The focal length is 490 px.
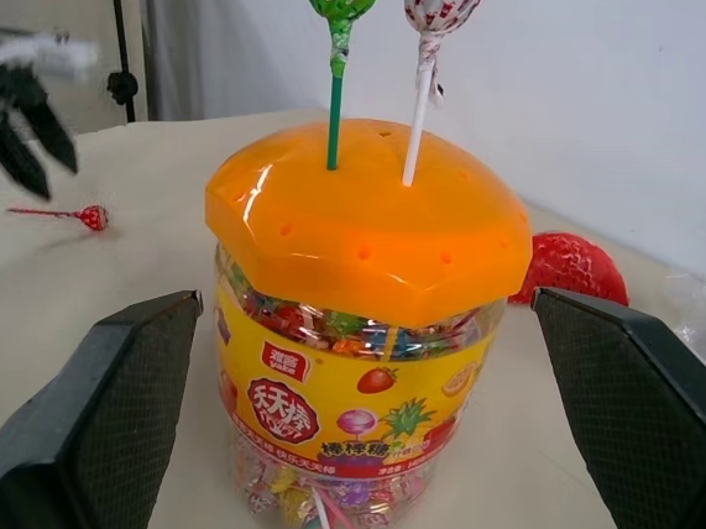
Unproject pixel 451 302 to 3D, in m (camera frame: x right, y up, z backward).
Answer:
(0.033, -0.013, -0.163)

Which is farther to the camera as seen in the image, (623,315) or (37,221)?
(37,221)

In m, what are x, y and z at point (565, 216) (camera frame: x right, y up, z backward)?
(0.293, 0.066, -0.673)

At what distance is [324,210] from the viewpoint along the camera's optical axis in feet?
0.54

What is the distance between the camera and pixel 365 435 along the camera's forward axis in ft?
0.67

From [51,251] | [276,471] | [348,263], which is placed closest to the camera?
[348,263]

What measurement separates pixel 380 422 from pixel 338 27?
5.82 inches

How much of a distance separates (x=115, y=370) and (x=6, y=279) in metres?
0.41

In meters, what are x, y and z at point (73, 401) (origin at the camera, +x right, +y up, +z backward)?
(-0.035, -0.017, -0.060)

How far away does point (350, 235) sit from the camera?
0.16 meters

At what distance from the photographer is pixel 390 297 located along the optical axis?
0.527 feet

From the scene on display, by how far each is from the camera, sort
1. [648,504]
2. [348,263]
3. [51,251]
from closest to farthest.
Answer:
1. [648,504]
2. [348,263]
3. [51,251]

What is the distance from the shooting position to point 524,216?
18.6cm

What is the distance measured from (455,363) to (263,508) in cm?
14.3

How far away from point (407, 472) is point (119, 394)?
0.20 metres

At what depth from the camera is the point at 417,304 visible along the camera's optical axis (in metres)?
0.16

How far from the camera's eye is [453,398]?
209 mm

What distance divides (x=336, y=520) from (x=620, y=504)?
203mm

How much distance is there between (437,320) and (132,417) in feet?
0.38

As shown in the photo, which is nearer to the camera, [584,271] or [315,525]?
[315,525]

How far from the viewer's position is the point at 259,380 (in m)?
0.20

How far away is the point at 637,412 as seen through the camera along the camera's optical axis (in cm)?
6.8
